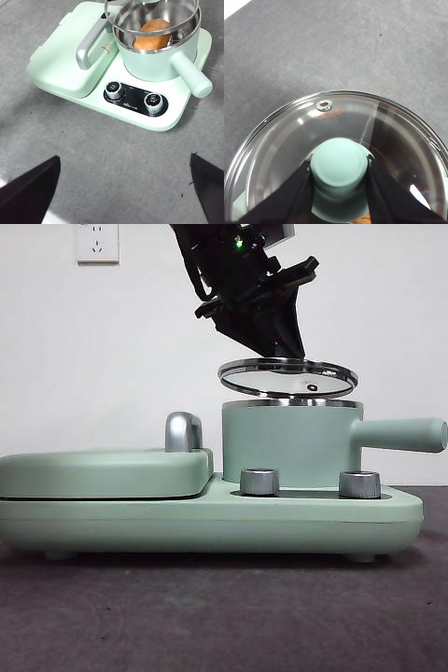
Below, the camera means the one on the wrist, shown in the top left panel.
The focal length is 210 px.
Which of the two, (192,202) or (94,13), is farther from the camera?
(94,13)

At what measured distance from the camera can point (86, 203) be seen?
387 mm

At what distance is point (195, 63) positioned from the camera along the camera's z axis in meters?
0.404

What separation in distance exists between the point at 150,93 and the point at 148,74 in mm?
41

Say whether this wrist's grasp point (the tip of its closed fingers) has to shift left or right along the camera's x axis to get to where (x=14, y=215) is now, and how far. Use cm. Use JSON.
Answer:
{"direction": "left", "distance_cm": 4.6}

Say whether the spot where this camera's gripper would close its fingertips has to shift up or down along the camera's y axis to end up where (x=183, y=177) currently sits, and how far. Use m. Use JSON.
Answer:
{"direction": "down", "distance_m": 0.086}

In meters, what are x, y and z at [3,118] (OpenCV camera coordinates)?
(-0.268, 0.016, 0.545)

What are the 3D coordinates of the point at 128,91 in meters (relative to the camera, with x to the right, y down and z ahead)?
(0.033, -0.040, 0.413)

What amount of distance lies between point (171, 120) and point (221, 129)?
107 millimetres

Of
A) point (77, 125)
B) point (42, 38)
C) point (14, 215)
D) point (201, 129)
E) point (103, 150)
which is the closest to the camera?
point (14, 215)

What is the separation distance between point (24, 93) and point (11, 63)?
142 mm

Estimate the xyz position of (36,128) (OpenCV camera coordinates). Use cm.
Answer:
(-17.5, 3.8, 50.2)

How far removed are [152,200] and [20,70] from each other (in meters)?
0.500

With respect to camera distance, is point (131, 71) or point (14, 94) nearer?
point (131, 71)

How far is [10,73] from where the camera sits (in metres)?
0.624

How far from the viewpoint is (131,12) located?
39.9 centimetres

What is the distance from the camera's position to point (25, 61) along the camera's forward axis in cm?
63.3

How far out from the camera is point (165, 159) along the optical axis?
1.266 feet

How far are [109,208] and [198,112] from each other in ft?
0.818

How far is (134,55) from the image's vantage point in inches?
14.17

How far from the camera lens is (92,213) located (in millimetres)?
376

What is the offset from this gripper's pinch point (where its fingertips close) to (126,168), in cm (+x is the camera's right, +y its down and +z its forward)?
(1.8, 7.8, 27.6)

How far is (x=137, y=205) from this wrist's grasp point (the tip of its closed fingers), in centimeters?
27.5

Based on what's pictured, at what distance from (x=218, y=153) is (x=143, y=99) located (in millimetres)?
167

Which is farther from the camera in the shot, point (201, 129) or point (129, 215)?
point (201, 129)

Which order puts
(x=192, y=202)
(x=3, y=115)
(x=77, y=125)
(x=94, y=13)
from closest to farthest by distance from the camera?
(x=192, y=202) < (x=77, y=125) < (x=94, y=13) < (x=3, y=115)

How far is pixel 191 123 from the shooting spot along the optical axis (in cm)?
40.6
